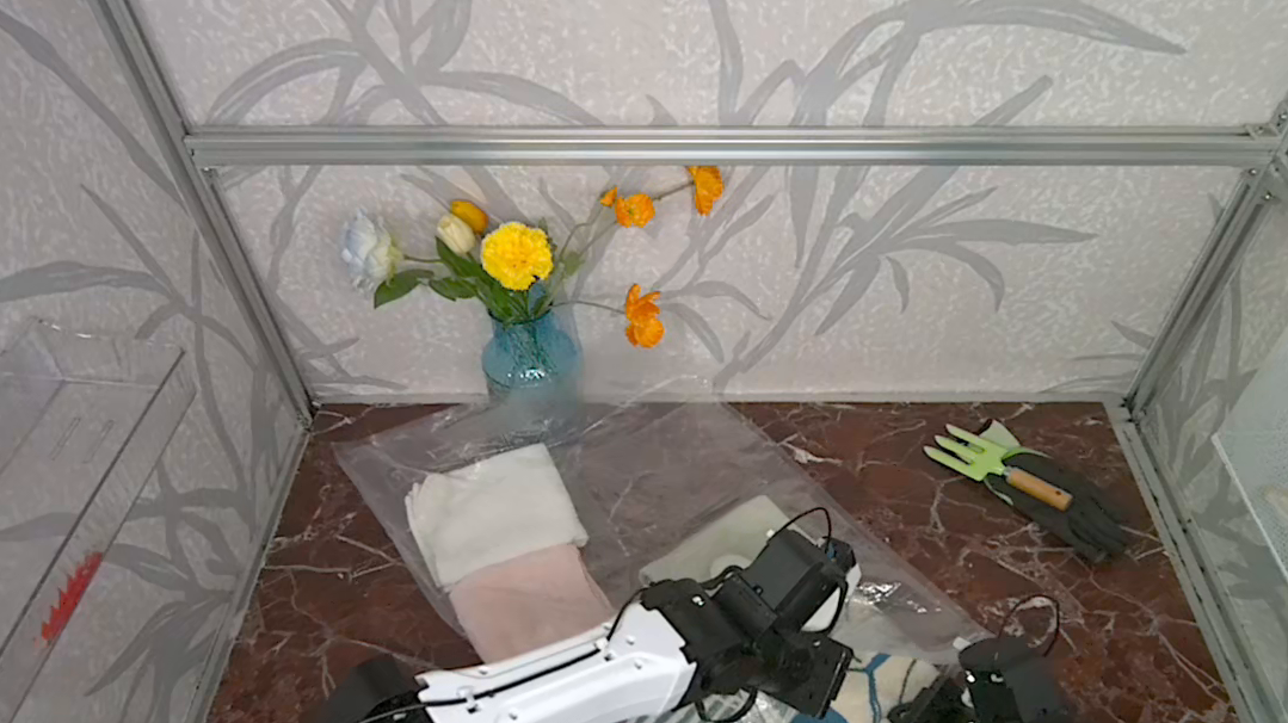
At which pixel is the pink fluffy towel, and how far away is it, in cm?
(532, 599), 100.6 cm
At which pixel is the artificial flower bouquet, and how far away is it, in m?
(512, 270), 0.922 m
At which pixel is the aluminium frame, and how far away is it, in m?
(1277, 162), 0.956 m
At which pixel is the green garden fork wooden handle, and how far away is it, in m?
(1022, 482), 1.119 m
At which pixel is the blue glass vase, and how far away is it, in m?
(524, 365), 1.128 m
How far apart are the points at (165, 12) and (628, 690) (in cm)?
82.0
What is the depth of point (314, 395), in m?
1.25
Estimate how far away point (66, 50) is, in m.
0.81
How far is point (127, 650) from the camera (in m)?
0.90
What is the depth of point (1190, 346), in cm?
115.2
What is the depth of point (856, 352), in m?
1.22
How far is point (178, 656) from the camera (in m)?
0.99
